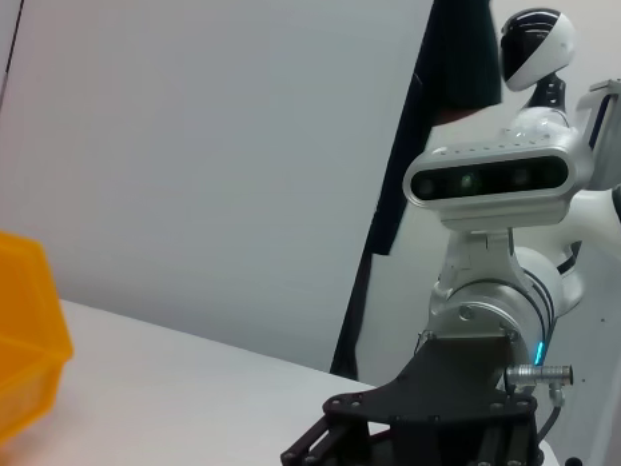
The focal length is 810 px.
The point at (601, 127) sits 195.6 centimeters from the camera.
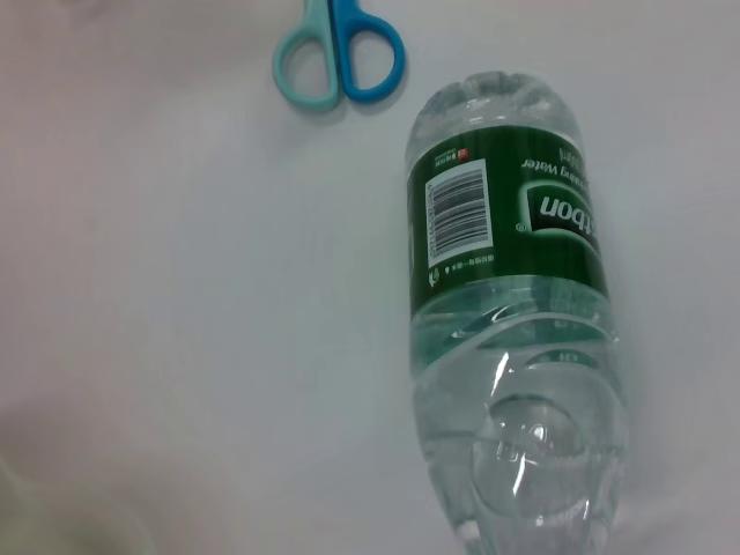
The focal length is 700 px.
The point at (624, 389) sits 26.5 centimeters from the camera.
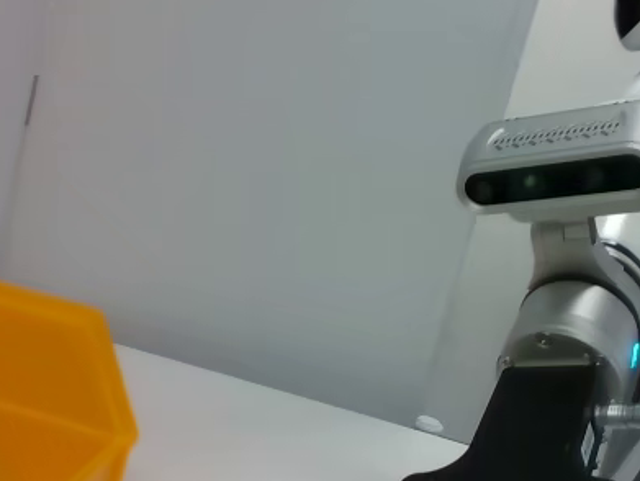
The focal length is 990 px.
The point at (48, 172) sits 89.6 centimeters from the camera.
